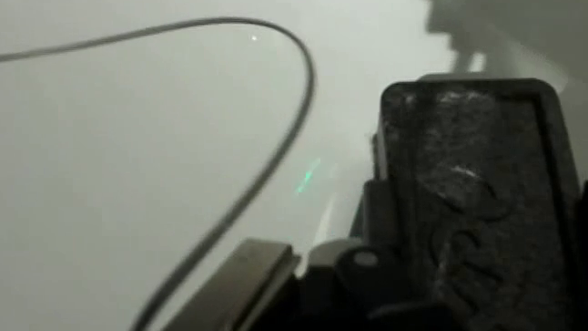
pixel (57, 140) distance from viewpoint: 21.7 centimeters
pixel (210, 327) or pixel (491, 106) in front: pixel (210, 327)
pixel (227, 98) distance from lens: 22.4 centimeters
